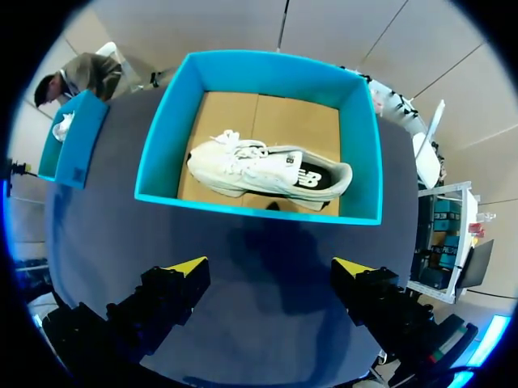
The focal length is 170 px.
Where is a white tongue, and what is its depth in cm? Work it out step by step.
Location: (283, 165)
Edge pixels: (258, 160), (299, 168)
Span in pixels = √((299 - 258)² + (168 - 160)²) = 42 px
True span ≈ 6.3 cm
Distance = focal length · true span / span in pixels = 170 · 6.3 / 42 = 25.5 cm
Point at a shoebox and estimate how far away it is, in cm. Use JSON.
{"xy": [267, 74], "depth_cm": 29.6}
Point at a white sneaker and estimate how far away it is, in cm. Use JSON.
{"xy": [235, 166], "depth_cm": 25.7}
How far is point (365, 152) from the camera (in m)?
0.27
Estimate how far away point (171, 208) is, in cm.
32.8
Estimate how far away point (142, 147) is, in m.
0.33
